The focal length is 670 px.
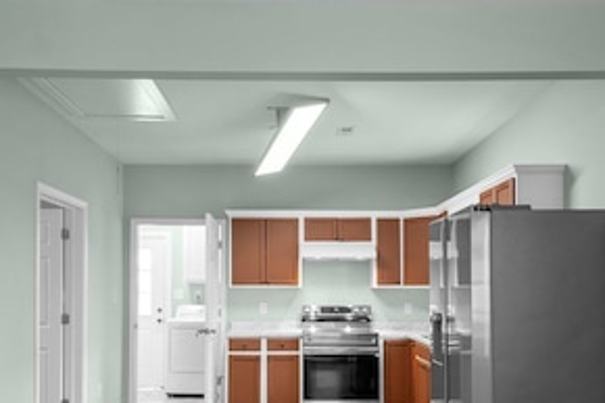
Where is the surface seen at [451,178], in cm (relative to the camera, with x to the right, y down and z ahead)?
(160, -23, 728)

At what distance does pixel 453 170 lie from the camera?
727 centimetres

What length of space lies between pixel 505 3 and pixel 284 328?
4475mm

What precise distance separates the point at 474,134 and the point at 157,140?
2844 mm

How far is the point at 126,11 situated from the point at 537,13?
2.01m

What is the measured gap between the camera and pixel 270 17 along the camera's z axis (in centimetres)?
338

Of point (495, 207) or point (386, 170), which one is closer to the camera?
point (495, 207)

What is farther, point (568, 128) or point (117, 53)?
point (568, 128)

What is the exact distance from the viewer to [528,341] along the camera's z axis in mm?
3268

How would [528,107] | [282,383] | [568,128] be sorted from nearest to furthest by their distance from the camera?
1. [568,128]
2. [528,107]
3. [282,383]

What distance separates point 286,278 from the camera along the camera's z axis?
695 cm

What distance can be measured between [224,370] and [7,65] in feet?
13.3

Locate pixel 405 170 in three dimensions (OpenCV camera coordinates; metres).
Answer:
(1.12, -0.32, 7.37)

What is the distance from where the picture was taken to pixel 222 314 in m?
6.50

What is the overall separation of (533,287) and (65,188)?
12.2 feet

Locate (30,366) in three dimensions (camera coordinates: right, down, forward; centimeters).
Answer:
(-190, 116, 458)

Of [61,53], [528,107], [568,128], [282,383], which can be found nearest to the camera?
[61,53]

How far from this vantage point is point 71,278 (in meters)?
5.67

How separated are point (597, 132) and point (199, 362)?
18.1ft

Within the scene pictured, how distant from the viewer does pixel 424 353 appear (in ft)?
20.1

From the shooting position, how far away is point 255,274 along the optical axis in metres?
6.95

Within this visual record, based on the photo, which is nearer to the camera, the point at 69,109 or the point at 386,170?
the point at 69,109

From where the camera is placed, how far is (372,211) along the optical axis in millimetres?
7060
